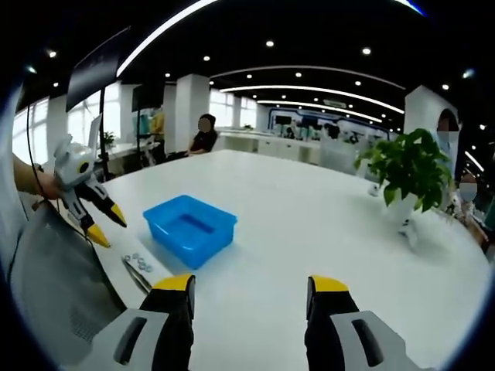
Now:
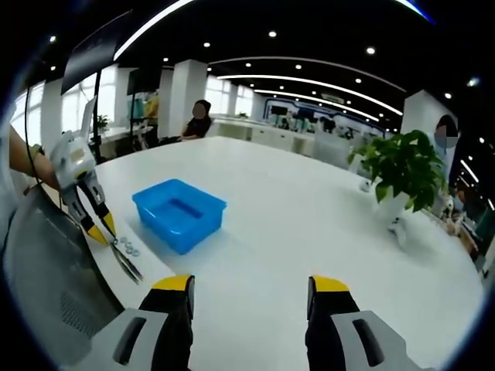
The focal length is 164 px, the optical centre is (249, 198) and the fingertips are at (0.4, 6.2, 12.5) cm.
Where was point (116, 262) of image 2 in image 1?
[129, 278]
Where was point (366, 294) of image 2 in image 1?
[373, 298]
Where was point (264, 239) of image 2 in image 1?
[276, 250]
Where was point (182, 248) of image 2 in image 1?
[194, 263]
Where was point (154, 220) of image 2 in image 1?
[166, 237]
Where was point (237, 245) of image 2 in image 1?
[247, 258]
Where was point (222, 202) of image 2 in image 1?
[233, 217]
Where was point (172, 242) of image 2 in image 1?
[185, 257]
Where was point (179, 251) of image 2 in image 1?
[191, 266]
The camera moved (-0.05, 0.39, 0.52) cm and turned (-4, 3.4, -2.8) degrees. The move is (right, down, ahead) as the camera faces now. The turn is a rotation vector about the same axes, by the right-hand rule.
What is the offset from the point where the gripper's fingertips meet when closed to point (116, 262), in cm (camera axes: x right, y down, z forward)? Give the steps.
Same point in image 1: (129, 278)
Lens distortion: too large to triangulate
Depth ≈ 18.6 cm
Right of the camera ≈ -21.8 cm
Down from the camera ≈ 10.5 cm
From the fingertips = (right, down, depth) - fingertips = (-21.8, 10.5, 18.6) - (0.4, 6.2, 12.5) = (-22.2, 4.3, 6.1) cm
Between the fingers? no
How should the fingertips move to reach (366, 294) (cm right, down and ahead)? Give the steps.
Same point in image 1: (373, 298)
Lens distortion: too large to triangulate
Depth ≈ 19.4 cm
Right of the camera ≈ 20.5 cm
Down from the camera ≈ 16.8 cm
From the fingertips = (right, down, depth) - fingertips = (20.5, 16.8, 19.4) - (0.4, 6.2, 12.5) = (20.1, 10.6, 6.9) cm
Between the fingers? no
